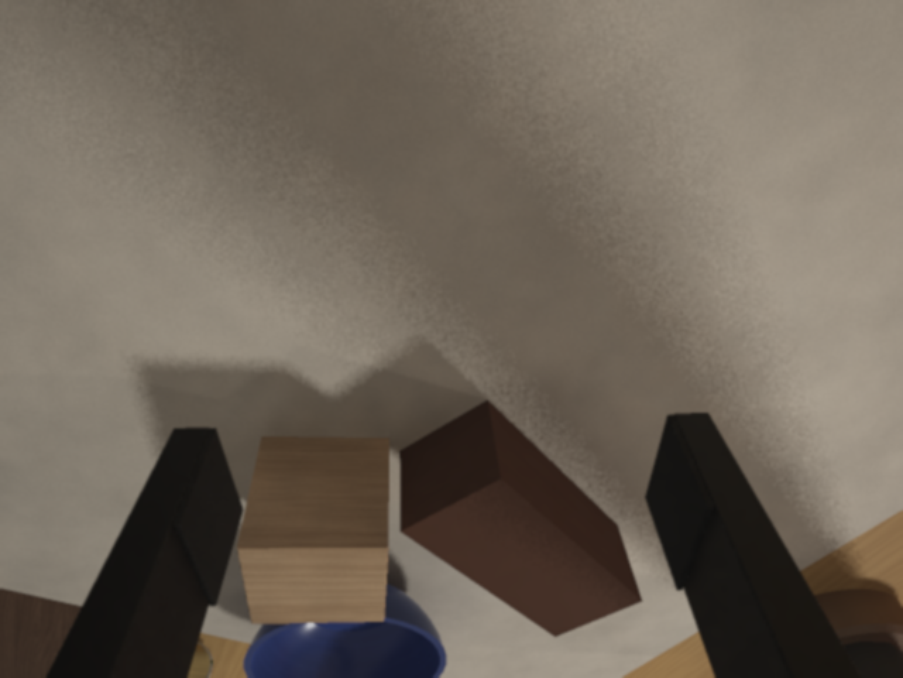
How far away along the pointing direction is the bowl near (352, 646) from the gripper fingertips?
1) 8.4 centimetres 2) 5.1 centimetres
Answer: 1
Is the gap between the fingertips and the block near (514, 523) smaller than 20 centimetres?
1) No 2) Yes
Answer: 2
Figure out whether the cube near (316, 530) lies left or right of the hand.
1) right 2) left
Answer: 2
Which direction, left or right, aligns the end effector with the bowl?
1) right 2) left
Answer: 2
